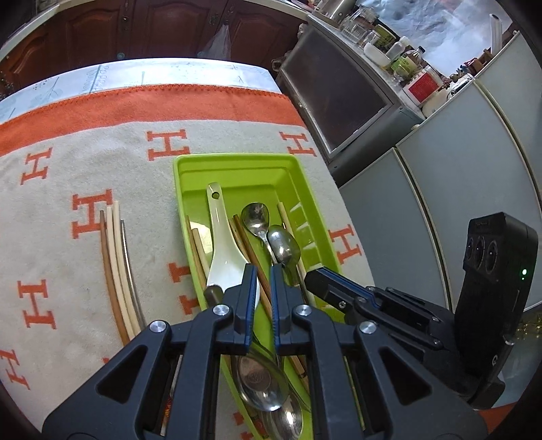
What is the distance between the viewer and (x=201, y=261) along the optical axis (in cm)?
16.5

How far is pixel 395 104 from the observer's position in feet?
1.417

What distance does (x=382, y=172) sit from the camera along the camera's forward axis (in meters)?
0.534

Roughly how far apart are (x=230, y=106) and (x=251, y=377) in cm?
31.2

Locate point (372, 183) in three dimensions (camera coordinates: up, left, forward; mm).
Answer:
(89, -323, 570)

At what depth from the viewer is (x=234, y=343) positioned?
6.5 centimetres

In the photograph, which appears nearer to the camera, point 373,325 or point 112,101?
point 373,325

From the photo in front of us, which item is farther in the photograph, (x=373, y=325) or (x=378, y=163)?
(x=378, y=163)

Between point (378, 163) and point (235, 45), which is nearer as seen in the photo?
point (378, 163)

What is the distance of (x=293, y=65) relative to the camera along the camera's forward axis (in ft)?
2.525

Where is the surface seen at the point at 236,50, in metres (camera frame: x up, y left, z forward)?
(0.722, 0.129, 0.715)

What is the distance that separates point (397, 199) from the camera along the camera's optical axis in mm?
496

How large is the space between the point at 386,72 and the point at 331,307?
0.812 m

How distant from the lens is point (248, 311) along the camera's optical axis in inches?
3.16

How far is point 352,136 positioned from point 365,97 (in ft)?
0.445

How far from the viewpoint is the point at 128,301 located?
12.9cm

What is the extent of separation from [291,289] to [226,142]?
19.1cm
